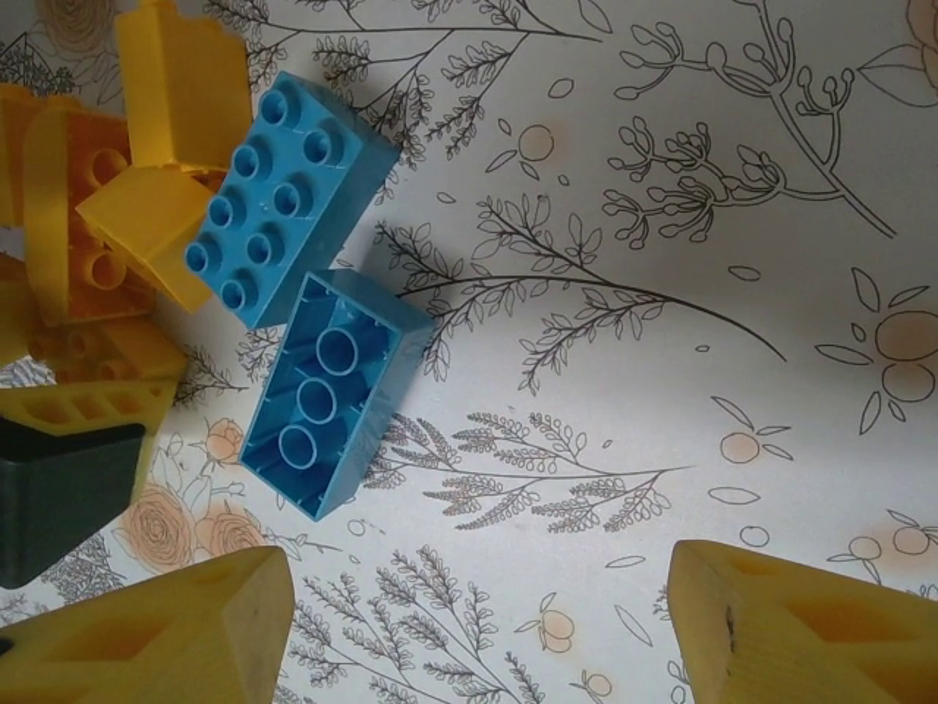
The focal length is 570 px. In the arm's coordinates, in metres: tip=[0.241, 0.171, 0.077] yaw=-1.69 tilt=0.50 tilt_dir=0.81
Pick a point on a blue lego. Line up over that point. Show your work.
Blue lego: pixel (311, 165)
Spot straight below the gripper: (575, 450)
Error right in the image: about -0.060 m
Error up in the image: about 0.074 m
Image right, in the arm's axes = (cos(yaw), sin(yaw)) = (cos(-1.69), sin(-1.69)) = (-0.119, -0.993)
Image up, in the arm's axes = (-sin(yaw), cos(yaw)) = (0.993, -0.119)
Move = error right * image right + error up * image up = -0.060 * (-0.119, -0.993) + 0.074 * (0.993, -0.119) = (0.081, 0.051) m
Target = tip + move = (0.241, 0.171) + (0.081, 0.051) = (0.322, 0.222) m
Distance to move = sqrt(0.081^2 + 0.051^2) = 0.096 m
Already lined up (within 0.02 m)? 0.096 >= 0.02, so no
